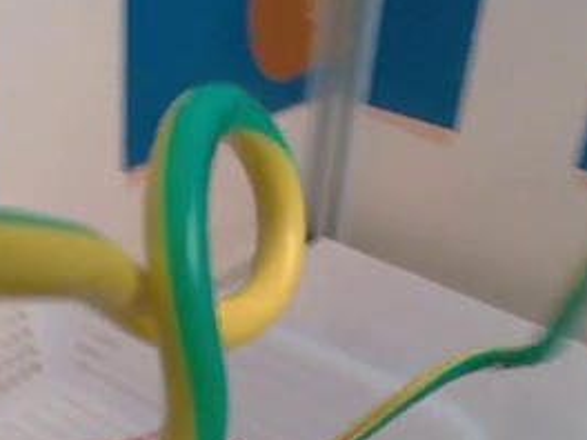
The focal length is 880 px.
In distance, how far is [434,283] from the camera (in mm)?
828

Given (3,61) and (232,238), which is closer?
(3,61)

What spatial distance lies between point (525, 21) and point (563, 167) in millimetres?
125

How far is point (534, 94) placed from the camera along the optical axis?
772mm

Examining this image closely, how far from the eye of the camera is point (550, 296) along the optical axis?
0.813 m

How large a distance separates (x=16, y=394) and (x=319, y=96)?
0.424m

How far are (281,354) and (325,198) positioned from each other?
0.392m

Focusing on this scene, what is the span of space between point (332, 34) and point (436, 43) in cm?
9.6

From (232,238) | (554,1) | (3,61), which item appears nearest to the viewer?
(3,61)

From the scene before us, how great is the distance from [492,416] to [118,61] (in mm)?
376

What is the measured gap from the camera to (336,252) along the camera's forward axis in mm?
863

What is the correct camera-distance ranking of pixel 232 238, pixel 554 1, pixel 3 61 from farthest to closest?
pixel 232 238, pixel 554 1, pixel 3 61

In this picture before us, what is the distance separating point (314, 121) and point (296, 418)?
40.9cm

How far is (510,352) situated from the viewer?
0.719 meters

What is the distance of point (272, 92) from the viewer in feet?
2.648

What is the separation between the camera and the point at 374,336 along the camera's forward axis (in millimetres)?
732

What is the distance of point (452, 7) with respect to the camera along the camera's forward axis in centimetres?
79.3

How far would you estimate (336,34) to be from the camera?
0.840m

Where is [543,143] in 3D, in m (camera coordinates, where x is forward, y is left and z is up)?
(0.778, -0.209, 0.063)

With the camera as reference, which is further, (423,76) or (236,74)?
(423,76)

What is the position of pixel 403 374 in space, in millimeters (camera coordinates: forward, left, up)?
(686, -85, -121)

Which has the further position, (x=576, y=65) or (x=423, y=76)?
(x=423, y=76)

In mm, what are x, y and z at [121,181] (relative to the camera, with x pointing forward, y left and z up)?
(675, 134, 30)
